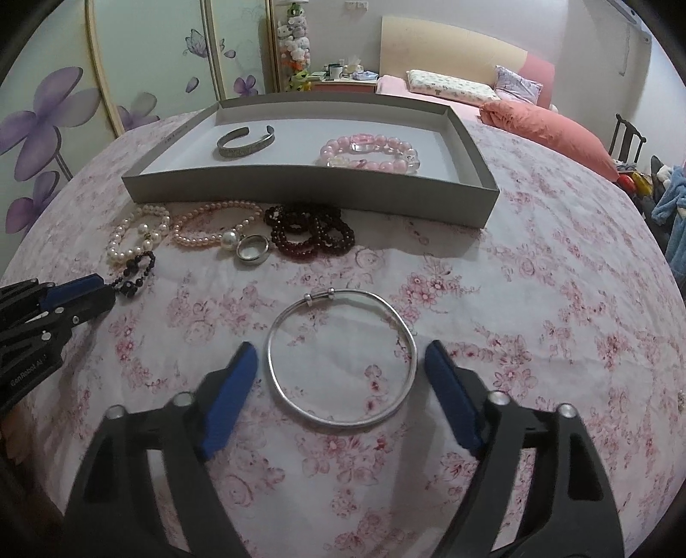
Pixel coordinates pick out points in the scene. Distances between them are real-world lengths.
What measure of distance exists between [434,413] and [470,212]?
0.420ft

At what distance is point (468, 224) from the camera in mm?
167

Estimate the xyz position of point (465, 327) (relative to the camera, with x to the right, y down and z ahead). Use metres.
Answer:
(0.065, 0.025, 0.126)

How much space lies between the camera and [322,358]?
119 millimetres

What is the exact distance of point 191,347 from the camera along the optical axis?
0.119m

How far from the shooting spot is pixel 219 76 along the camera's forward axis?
1.067 m

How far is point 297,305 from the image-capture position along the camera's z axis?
0.441 feet

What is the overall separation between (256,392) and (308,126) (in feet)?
0.930

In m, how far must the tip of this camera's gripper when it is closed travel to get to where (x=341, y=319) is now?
0.017

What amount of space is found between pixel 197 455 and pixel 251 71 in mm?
2111

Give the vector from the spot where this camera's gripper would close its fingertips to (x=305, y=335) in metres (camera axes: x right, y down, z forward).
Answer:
(-0.019, -0.010, -0.003)

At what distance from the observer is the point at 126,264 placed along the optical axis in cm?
14.9

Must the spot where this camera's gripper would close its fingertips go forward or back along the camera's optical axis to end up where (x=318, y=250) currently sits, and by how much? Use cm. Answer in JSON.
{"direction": "forward", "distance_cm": 2.7}

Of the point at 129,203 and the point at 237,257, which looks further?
the point at 129,203

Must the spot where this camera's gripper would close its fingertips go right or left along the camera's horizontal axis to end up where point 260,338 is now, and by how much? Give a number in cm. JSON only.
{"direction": "left", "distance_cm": 4.1}

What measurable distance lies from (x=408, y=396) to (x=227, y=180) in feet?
0.586

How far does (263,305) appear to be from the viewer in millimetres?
135

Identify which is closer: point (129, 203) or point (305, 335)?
point (305, 335)

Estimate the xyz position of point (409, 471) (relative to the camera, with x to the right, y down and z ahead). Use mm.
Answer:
(28, 80, 87)

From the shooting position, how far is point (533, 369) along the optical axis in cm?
10.9

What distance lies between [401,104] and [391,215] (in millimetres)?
202

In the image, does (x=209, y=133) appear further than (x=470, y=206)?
Yes

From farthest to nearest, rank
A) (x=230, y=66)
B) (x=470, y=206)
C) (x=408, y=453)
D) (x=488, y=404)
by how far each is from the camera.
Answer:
(x=230, y=66) → (x=470, y=206) → (x=408, y=453) → (x=488, y=404)

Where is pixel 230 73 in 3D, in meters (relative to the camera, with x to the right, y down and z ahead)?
(-0.694, -1.286, 1.150)

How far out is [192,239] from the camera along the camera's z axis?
164 millimetres

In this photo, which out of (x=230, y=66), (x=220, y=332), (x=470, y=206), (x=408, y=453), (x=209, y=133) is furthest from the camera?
(x=230, y=66)

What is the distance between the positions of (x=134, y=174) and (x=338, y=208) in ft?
0.710
